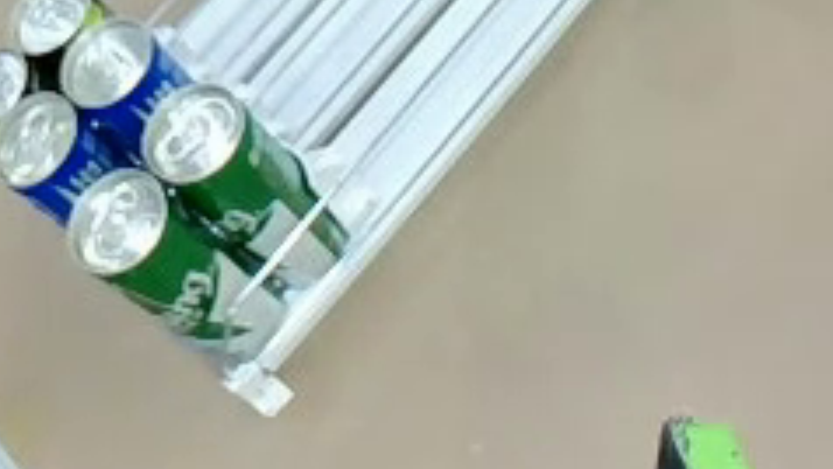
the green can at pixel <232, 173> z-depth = 0.62m
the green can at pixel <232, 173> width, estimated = 0.05m
